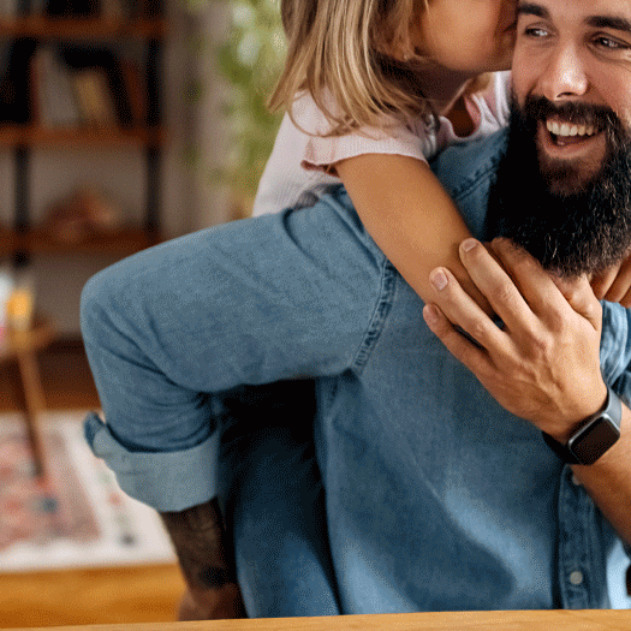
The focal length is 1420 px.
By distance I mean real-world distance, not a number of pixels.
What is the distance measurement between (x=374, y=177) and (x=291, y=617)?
41 cm

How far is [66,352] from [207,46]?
1461 mm

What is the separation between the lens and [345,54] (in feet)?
4.63

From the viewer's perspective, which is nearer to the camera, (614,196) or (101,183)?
(614,196)

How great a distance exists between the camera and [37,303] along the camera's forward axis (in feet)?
20.1

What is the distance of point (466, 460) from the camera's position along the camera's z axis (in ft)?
4.51

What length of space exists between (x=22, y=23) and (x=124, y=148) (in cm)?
71

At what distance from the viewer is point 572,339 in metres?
1.23

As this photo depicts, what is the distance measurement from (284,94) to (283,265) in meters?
0.23

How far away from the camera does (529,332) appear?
121 centimetres

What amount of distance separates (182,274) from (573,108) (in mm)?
395

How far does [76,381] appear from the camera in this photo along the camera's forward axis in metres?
5.54

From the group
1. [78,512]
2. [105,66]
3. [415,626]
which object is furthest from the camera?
[105,66]

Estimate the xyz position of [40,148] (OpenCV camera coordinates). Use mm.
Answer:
(-1140, -695, 6013)

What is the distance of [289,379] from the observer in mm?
1465

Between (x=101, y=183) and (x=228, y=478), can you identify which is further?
(x=101, y=183)

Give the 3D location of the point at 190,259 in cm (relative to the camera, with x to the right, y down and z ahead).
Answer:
(-12, -5, 134)

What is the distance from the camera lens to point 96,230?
19.2 feet

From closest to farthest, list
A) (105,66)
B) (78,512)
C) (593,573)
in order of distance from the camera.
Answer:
(593,573) → (78,512) → (105,66)

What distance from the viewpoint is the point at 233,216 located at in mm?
5163

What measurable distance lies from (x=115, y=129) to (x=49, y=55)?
43cm

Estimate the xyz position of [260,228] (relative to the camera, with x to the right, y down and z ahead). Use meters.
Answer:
(-0.05, -0.08, 1.35)

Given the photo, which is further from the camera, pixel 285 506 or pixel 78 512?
pixel 78 512
